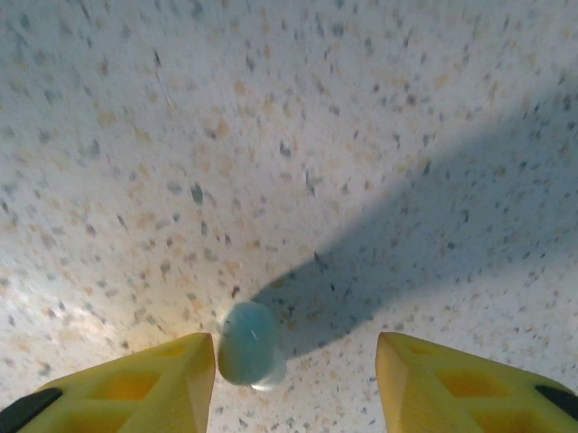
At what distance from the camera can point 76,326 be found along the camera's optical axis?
9.2cm

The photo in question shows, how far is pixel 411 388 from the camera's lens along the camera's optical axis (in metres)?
0.069

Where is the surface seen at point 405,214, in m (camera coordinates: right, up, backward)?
(0.036, 0.002, -0.109)

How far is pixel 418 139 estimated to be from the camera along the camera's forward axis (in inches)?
4.17

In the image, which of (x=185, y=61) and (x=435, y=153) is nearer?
(x=185, y=61)

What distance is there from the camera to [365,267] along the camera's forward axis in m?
0.109

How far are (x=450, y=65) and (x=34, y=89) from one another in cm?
11.0

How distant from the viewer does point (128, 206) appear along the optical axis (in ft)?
0.294

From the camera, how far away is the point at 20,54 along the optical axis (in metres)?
0.079

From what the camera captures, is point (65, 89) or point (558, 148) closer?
point (65, 89)

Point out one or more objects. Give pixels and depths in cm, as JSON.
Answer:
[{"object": "pale teal earbud", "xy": [248, 344], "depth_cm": 9.2}, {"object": "speckled table", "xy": [289, 135], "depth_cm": 9.7}]

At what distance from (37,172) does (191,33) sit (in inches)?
1.96

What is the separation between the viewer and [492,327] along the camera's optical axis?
0.126 m

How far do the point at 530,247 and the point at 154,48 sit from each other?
134mm

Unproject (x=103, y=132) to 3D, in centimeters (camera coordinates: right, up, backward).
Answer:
(-4.5, 2.1, -8.5)

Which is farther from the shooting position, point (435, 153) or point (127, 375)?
point (435, 153)

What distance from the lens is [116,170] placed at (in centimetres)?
8.7

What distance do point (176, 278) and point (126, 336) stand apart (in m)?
0.021
